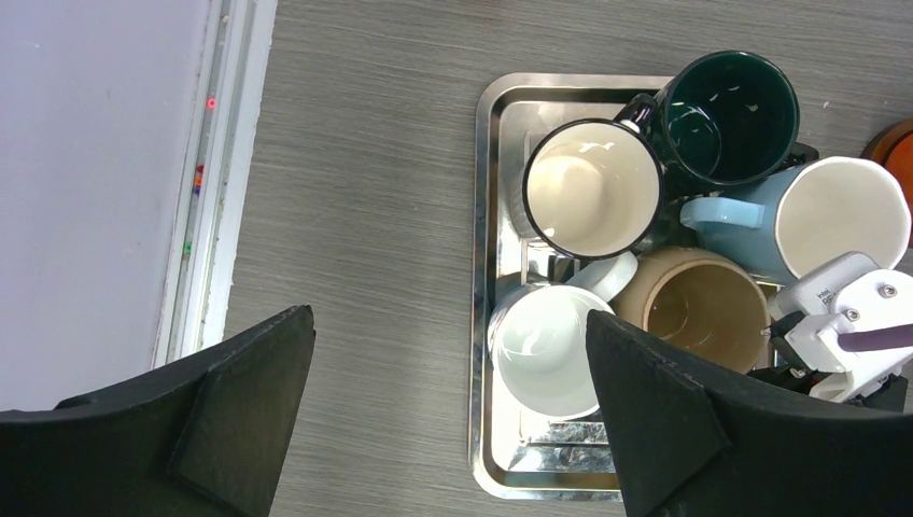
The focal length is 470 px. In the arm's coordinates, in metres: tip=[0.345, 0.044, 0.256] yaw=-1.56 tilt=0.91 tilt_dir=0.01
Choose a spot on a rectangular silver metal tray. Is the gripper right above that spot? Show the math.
Rectangular silver metal tray: at (541, 458)
Where the gripper would land: (453, 292)
Offset right in the image ≈ 0.074 m
Offset up in the image ≈ -0.141 m
Image right, in the arm's axes = (cos(yaw), sin(yaw)) = (cos(-1.56), sin(-1.56)) = (0.011, -1.000)
Image up, in the arm's axes = (-sin(yaw), cos(yaw)) = (1.000, 0.011)
Move = offset right × image right + offset up × image up = 0.074 × (0.011, -1.000) + (-0.141) × (1.000, 0.011) = (-0.140, -0.076) m
New position = tip + move = (0.345, 0.044) + (-0.140, -0.076) = (0.205, -0.032) m
Distance to move = √((-0.140)² + (-0.076)²) = 0.159 m
Lined up (within 0.02 m)? 0.159 ≥ 0.02, so no
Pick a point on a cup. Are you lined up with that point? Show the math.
Cup: at (826, 210)
Where the gripper would land: (453, 292)
Offset right in the image ≈ 0.240 m
Offset up in the image ≈ 0.055 m
Image right, in the arm's axes = (cos(yaw), sin(yaw)) = (cos(-1.56), sin(-1.56)) = (0.011, -1.000)
Image up, in the arm's axes = (-sin(yaw), cos(yaw)) = (1.000, 0.011)
Move = offset right × image right + offset up × image up = 0.240 × (0.011, -1.000) + 0.055 × (1.000, 0.011) = (0.058, -0.239) m
New position = tip + move = (0.345, 0.044) + (0.058, -0.239) = (0.403, -0.195) m
Distance to move = √(0.058² + (-0.239)²) = 0.246 m
Lined up (within 0.02 m)? 0.246 ≥ 0.02, so no
